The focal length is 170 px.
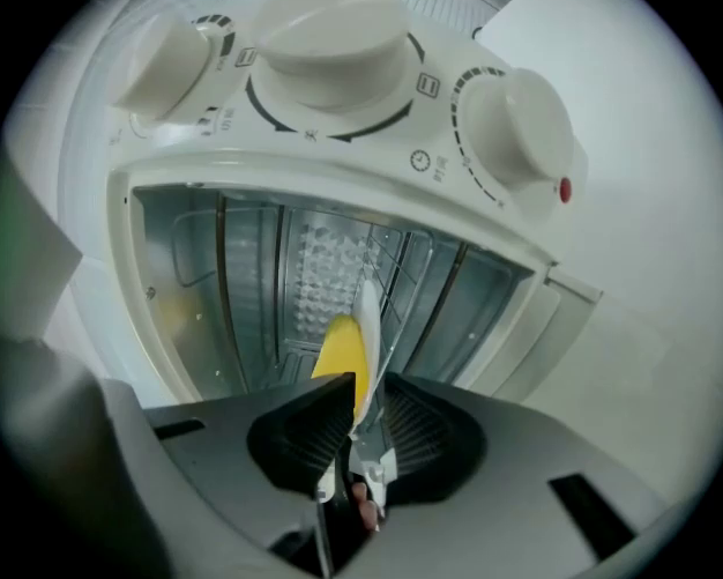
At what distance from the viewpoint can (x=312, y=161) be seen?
42 millimetres

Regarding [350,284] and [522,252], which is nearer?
[522,252]

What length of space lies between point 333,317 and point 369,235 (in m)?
0.180

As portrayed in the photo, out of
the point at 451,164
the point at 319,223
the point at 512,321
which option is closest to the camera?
the point at 451,164

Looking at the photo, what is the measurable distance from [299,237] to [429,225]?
10.55 inches

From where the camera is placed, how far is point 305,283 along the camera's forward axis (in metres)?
0.322

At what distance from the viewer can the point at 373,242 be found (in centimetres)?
30.3

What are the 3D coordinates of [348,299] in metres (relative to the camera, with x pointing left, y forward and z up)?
(0.027, 0.346, -0.021)

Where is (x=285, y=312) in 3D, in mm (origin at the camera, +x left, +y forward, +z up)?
(155, 342, -48)

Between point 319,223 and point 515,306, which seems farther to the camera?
point 319,223

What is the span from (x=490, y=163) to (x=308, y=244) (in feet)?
0.940

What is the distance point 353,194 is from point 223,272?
13.1 centimetres

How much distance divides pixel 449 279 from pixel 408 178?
0.112m

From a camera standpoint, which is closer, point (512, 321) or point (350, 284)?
point (512, 321)

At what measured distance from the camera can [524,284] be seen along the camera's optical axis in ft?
0.267

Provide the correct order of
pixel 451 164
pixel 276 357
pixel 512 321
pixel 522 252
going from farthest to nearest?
pixel 276 357
pixel 512 321
pixel 522 252
pixel 451 164

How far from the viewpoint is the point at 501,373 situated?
96 millimetres

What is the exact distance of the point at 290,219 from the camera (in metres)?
0.267

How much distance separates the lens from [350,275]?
32.6 centimetres

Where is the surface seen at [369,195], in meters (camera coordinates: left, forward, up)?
(-0.002, 0.053, 0.030)

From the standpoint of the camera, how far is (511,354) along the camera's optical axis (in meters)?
0.090

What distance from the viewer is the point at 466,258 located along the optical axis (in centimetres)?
12.6

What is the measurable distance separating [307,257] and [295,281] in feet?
0.178
